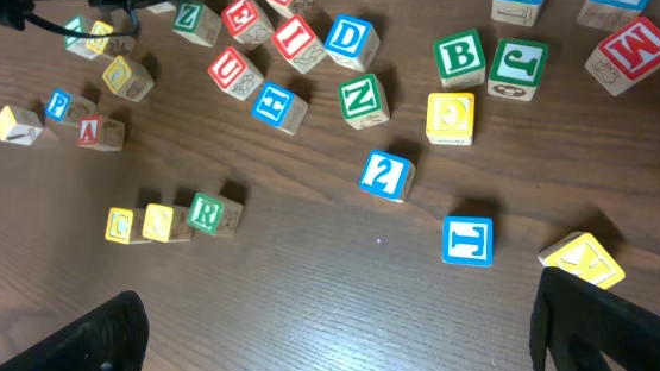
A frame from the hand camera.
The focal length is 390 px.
Would the blue-edged cube near <467, 231> get closer to the centre if the camera's view shifted right? yes
Suppose a gust pushed the yellow cube near <452, 106> rightward in the camera's view. Would that bring it nearer to the blue-faced cube near <280, 108> side to side? no
If this photo were mirrored horizontally, on which side of the yellow cube near <452, 106> would the gripper appear, right or left? right
If the photo were flipped vertically, which side would the blue-edged cube near <467, 231> be on, right or left? right
